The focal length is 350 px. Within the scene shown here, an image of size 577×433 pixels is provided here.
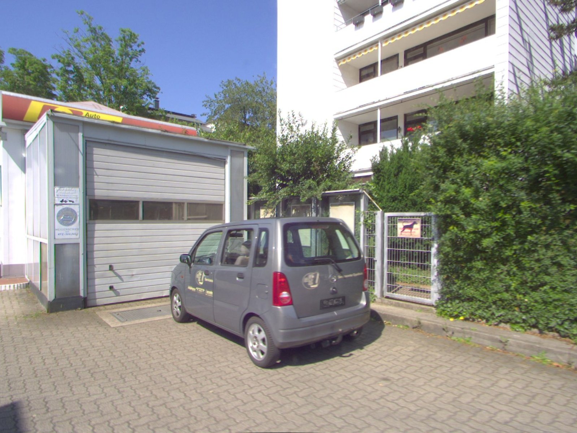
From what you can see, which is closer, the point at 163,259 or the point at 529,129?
the point at 529,129

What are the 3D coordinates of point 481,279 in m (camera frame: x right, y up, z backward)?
(2.64, -0.83, -4.92)

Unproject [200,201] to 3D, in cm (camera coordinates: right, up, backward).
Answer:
(-201, 33, -801)

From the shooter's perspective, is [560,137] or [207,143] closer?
[560,137]

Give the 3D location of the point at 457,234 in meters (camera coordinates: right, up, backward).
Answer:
(2.24, -0.24, -4.78)

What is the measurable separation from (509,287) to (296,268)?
298cm

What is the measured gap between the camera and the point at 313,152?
23.6 ft

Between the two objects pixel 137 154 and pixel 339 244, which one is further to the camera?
pixel 137 154

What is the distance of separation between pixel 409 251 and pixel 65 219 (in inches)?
270

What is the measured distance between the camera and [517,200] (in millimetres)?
4404

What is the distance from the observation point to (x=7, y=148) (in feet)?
27.9

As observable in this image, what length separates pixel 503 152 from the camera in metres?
4.36

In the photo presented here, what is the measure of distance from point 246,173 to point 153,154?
7.58ft

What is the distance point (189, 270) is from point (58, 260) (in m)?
2.70

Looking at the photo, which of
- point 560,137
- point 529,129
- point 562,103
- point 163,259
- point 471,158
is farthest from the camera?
point 163,259

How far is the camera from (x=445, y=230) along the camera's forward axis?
17.2 feet

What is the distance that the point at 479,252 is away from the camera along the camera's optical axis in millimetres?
4977

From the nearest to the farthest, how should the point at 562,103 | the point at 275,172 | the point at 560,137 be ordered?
the point at 562,103
the point at 560,137
the point at 275,172

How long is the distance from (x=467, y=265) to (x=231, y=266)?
3306 millimetres

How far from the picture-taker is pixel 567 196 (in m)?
4.18

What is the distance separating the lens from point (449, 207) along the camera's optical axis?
486 centimetres

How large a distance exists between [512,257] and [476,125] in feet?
5.55

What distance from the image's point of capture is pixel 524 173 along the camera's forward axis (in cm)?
437
